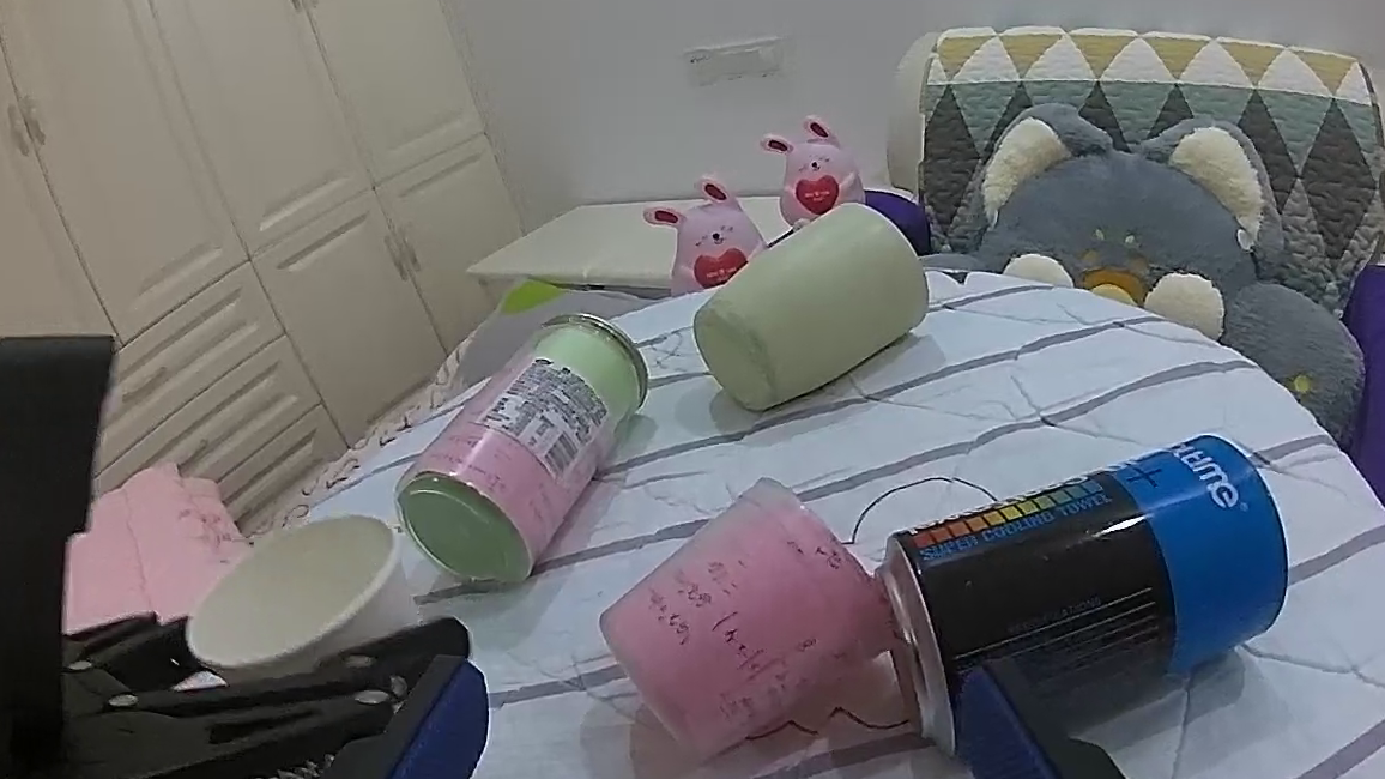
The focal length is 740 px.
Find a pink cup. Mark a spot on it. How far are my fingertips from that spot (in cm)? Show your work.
Where the fingertips would meet: at (726, 680), depth ≈ 12.9 cm
Pink cup: at (733, 627), depth ≈ 19.4 cm
Forward = object depth - fingertip depth = 19.4 - 12.9 = 6.5 cm
Right of the fingertips ≈ 0.2 cm
Down from the fingertips ≈ 0.3 cm
Total distance = √(forward² + right² + down²) = √(6.5² + 0.2² + 0.3²) = 6.5 cm
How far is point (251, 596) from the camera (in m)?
0.198
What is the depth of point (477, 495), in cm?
27.4
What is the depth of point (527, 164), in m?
1.926
